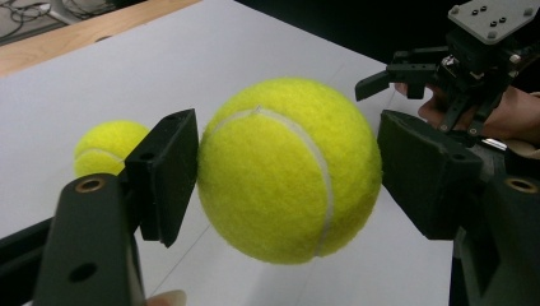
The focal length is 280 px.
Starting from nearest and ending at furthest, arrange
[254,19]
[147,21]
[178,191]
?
[178,191] → [147,21] → [254,19]

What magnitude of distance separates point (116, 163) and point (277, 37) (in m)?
0.390

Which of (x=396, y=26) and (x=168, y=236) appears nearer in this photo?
(x=168, y=236)

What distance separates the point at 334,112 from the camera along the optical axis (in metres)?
0.091

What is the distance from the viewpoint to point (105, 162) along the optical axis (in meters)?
0.195

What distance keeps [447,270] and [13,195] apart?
0.375 m

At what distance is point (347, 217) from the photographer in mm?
92

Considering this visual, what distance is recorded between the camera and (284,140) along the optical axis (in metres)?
0.085

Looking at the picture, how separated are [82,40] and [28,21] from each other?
1.715 meters

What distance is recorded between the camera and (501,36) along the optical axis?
22.1cm

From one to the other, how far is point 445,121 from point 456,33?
0.270 feet

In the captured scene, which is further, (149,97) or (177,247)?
(149,97)

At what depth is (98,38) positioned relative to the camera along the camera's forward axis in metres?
0.432

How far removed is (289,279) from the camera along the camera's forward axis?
215 millimetres

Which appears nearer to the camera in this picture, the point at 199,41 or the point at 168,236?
the point at 168,236

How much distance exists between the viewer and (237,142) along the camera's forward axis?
0.295 feet

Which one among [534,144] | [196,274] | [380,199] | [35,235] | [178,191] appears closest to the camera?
[35,235]

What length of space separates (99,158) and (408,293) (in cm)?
26.0

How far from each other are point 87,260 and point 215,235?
0.608 ft

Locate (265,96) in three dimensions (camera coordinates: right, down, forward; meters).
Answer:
(-0.001, -0.019, 0.092)

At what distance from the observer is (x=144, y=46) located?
406mm

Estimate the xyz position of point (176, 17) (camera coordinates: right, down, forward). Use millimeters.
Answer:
(-162, -238, 482)

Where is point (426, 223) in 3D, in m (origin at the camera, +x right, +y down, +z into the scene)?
(0.048, 0.022, 0.083)
